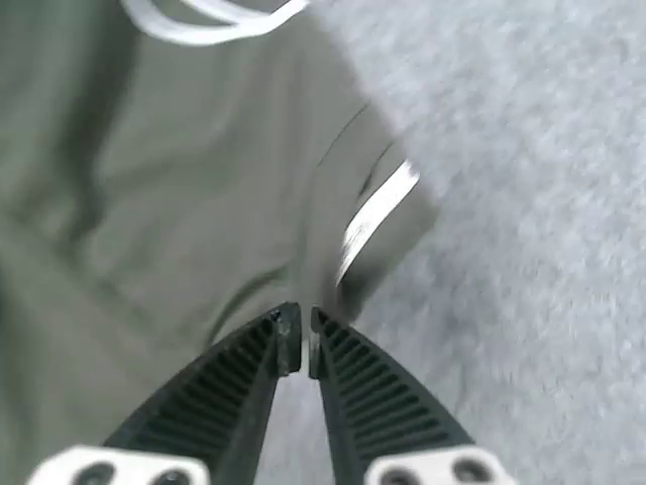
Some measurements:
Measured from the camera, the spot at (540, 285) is 0.258 metres away.
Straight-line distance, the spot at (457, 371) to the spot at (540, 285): 0.068 metres.
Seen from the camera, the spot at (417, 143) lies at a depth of 0.225 metres.
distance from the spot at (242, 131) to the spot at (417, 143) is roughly 0.085 metres
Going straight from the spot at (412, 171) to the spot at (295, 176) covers 0.059 metres.
